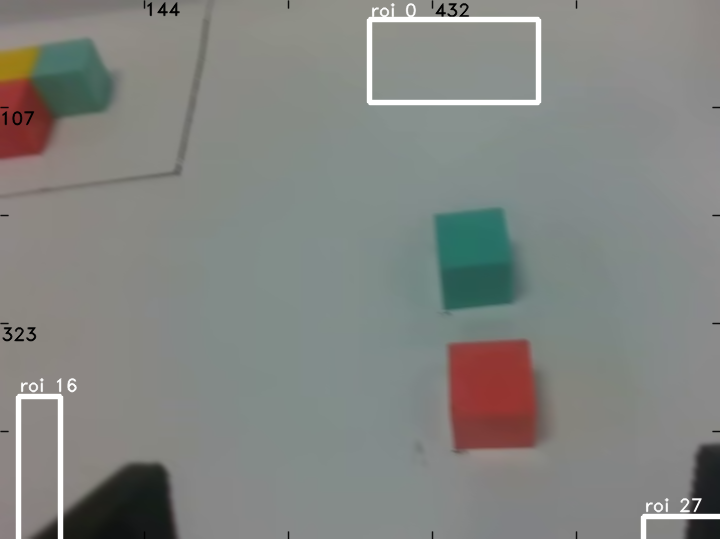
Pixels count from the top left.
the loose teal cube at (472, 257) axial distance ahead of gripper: 0.27 metres
